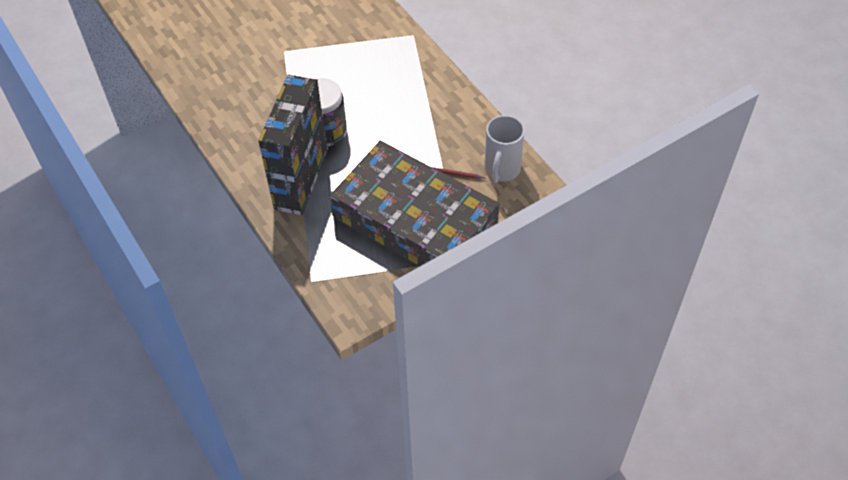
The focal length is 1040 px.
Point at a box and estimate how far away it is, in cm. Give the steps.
Position in the image: (294, 144)
Edge pixels: (271, 199), (317, 81)
Size in pixels = sqrt((317 - 271)^2 + (199 - 81)^2) = 127 px
True size: about 22.5 cm
Distance from the camera = focal length * true size / size in pixels = 1040 * 22.5 / 127 = 184.3 cm
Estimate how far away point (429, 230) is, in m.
1.780
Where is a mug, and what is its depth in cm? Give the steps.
Position in the image: (504, 155)
Edge pixels: (502, 181), (506, 115)
Size in pixels = sqrt((506 - 502)^2 + (181 - 115)^2) = 66 px
True size: about 12.3 cm
Distance from the camera = focal length * true size / size in pixels = 1040 * 12.3 / 66 = 193.8 cm
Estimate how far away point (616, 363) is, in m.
1.812
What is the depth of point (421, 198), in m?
1.818
